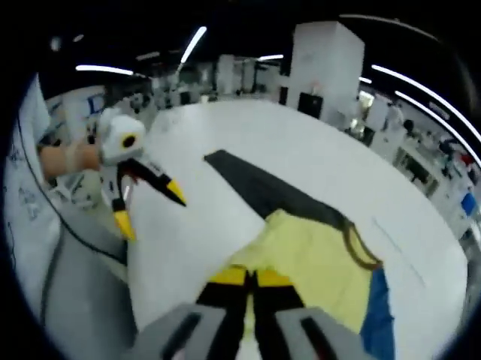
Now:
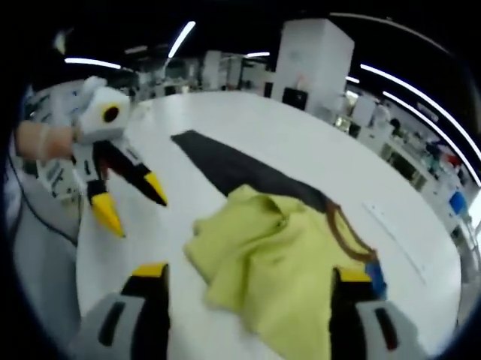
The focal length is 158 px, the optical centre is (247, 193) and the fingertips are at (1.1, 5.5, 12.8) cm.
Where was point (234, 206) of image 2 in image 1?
[271, 230]
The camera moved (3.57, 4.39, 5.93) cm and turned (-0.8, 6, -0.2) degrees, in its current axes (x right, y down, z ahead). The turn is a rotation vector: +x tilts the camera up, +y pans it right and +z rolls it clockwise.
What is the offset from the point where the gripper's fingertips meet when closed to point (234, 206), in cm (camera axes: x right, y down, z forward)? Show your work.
In image 1: (271, 230)
Lens distortion: small
With the camera's turn undone = (271, 230) rotated by (0.8, -6, 0.2) degrees = (254, 227)
Shift in y = 227 - 206 = 21 px
Pixels from centre = 227 - 193 = 34 px
Depth = (focal length * move down - pixels from centre * move ahead) / shift = (158 * 4.39 - 34 * 5.93) / 21 = (693.62 - 201.62) / 21 = 492 / 21 = 23.4 cm
Right of the camera = (x - centre x) * depth / focal length = (234 - 247) * 23.4 / 158 = -1.9 cm
Down from the camera = (y - centre y) * depth / focal length = (206 - 193) * 23.4 / 158 = 1.9 cm
Offset = (right, down, depth) - fingertips = (-1.9, 1.9, 23.4) - (1.1, 5.5, 12.8) = (-3.0, -3.6, 10.6) cm
If I closed now, would that point be between the fingertips? no
